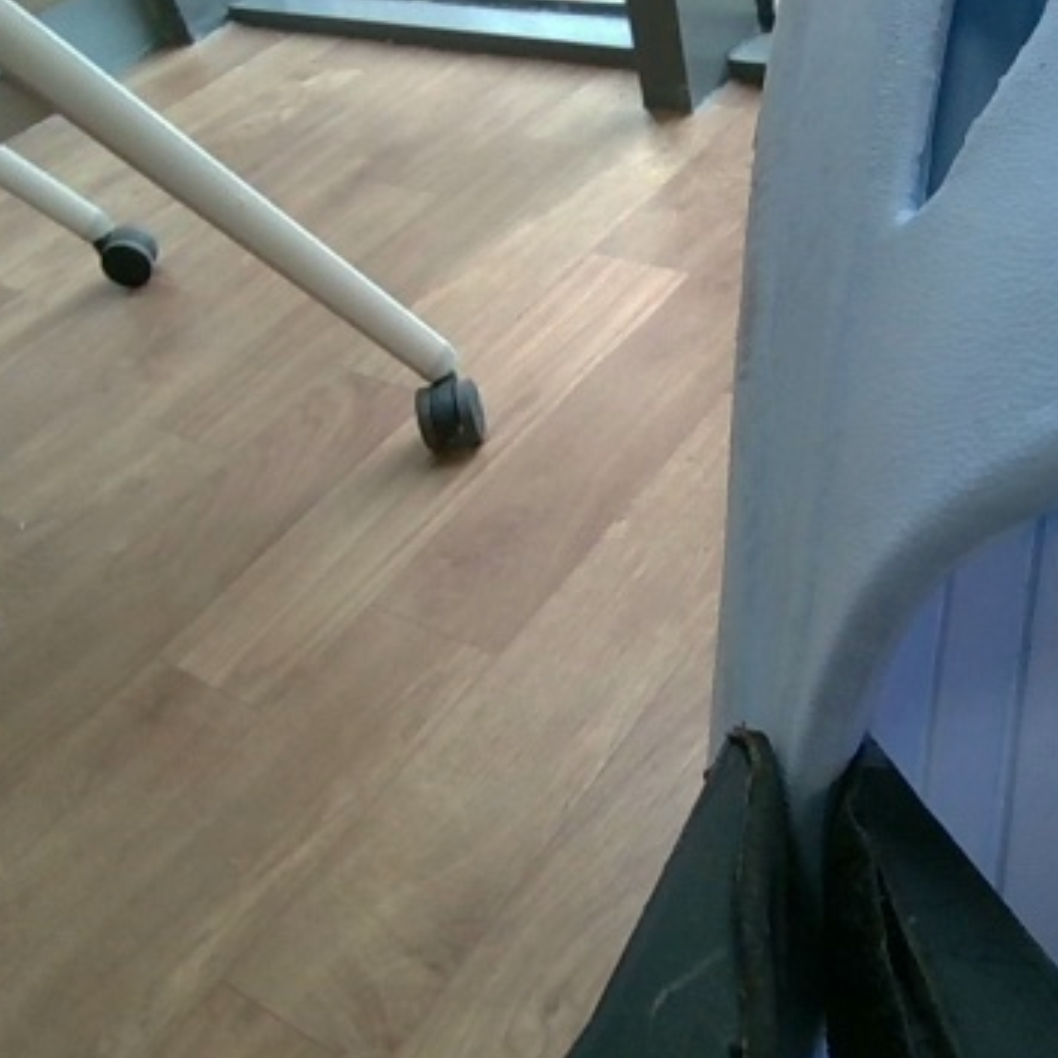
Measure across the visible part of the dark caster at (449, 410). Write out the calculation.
Actual span ≈ 5.8 cm
Edges: (443, 378), (458, 452)
Span in the image = sqrt((458 - 443)^2 + (452 - 378)^2) = 76 px
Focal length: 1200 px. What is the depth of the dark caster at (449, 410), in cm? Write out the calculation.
Distance from the camera = focal length * actual span / span in the image = 1200 * 5.8 / 76 = 91.6 cm
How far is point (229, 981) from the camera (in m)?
0.635
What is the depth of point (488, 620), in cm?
80.0
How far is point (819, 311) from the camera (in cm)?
9.2
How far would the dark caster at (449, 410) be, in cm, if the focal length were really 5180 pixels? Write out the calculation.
Distance from the camera = focal length * actual span / span in the image = 5180 * 5.8 / 76 = 395.3 cm
